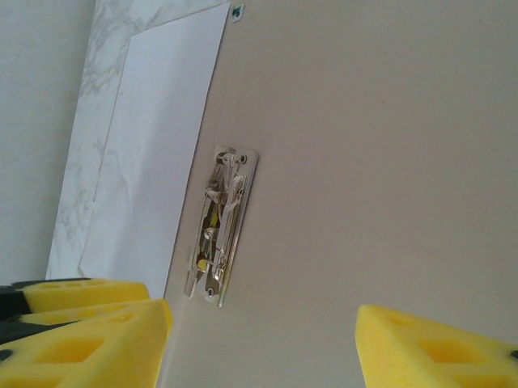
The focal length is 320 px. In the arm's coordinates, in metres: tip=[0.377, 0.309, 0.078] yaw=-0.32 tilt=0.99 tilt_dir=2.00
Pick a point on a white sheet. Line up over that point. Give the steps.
White sheet: at (171, 56)
Where the gripper would land: (362, 305)
Offset right in the picture ~ -0.169 m
Offset up in the picture ~ 0.205 m
Picture right, in the arm's axes = (cos(yaw), sin(yaw)) = (cos(-0.32), sin(-0.32)) = (0.949, -0.315)
Picture up, in the arm's axes = (-sin(yaw), cos(yaw)) = (0.315, 0.949)
Move = offset right * picture right + offset up * picture up = -0.169 * (0.949, -0.315) + 0.205 * (0.315, 0.949) = (-0.096, 0.248) m
Goal = tip + move = (0.377, 0.309) + (-0.096, 0.248) = (0.281, 0.557) m
Distance to move = sqrt((-0.096)**2 + 0.248**2) = 0.266 m
Lined up already (within 0.02 m)? 0.266 >= 0.02, so no
